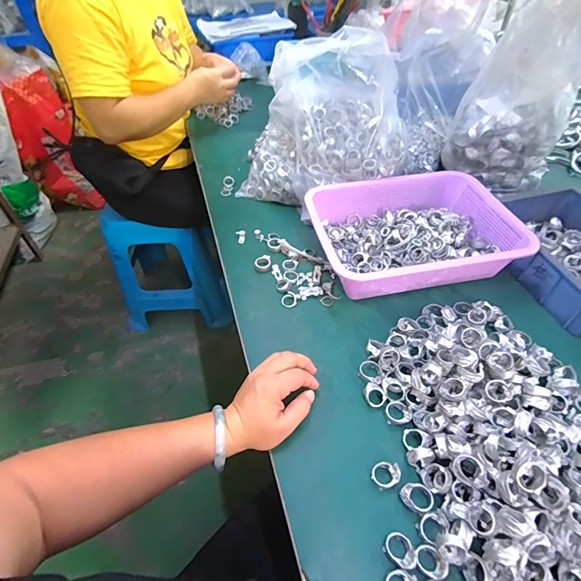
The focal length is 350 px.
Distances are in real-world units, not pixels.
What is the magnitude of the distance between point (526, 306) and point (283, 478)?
16.89 inches

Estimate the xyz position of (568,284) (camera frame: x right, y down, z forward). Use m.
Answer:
(0.372, -0.008, 0.474)

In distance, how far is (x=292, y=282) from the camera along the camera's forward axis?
55.1 cm

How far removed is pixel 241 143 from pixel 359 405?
0.690m

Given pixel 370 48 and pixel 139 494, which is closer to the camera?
pixel 139 494

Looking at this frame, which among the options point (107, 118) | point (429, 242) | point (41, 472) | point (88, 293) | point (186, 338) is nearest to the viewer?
point (41, 472)

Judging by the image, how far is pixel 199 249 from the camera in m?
1.175

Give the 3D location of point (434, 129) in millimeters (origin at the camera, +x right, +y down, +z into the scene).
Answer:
(315, -352, 776)

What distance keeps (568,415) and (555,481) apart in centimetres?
11.3

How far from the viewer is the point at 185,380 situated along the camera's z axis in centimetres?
123.7

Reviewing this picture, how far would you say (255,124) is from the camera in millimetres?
942

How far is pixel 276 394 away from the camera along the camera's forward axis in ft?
1.232

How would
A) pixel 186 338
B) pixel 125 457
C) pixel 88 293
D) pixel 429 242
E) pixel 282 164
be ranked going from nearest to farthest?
pixel 125 457, pixel 429 242, pixel 282 164, pixel 186 338, pixel 88 293

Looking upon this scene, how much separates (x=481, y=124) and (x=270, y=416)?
574 mm

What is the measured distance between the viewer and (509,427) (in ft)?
1.227

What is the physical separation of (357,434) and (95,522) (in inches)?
10.36

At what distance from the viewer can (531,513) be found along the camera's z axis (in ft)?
1.025

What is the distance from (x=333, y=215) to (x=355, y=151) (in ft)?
0.410

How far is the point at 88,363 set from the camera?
129.5cm

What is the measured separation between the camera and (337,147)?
0.635 metres

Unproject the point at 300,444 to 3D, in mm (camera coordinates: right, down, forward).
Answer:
(11, 170, 392)

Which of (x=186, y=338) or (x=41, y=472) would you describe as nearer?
(x=41, y=472)
